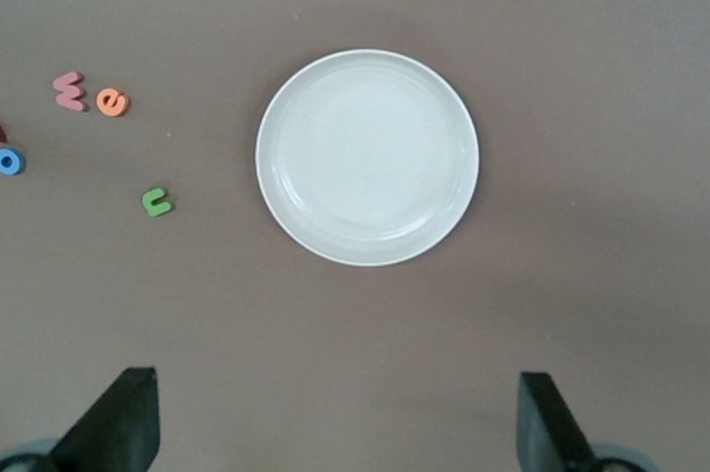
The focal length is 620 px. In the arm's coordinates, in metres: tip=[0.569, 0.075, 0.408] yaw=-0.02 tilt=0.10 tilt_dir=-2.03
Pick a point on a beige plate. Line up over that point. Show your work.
Beige plate: at (365, 157)
Going straight down, the gripper lands at: (387, 136)
Gap right in the picture ≈ -0.020 m
Gap up in the picture ≈ -0.019 m
Picture right, in the arm's axes = (cos(yaw), sin(yaw)) = (cos(-0.02), sin(-0.02)) = (1.000, -0.020)
Picture up, in the arm's axes = (-sin(yaw), cos(yaw)) = (0.020, 1.000)
Move = gap right × picture right + gap up × picture up = -0.020 × (1.000, -0.020) + (-0.019) × (0.020, 1.000) = (-0.020, -0.019) m
New position = tip + move = (0.569, 0.075) + (-0.020, -0.019) = (0.549, 0.056) m
Length of the move = √((-0.020)² + (-0.019)²) = 0.028 m
Lined up before moving (within 0.02 m)? 0.028 ≥ 0.02, so no
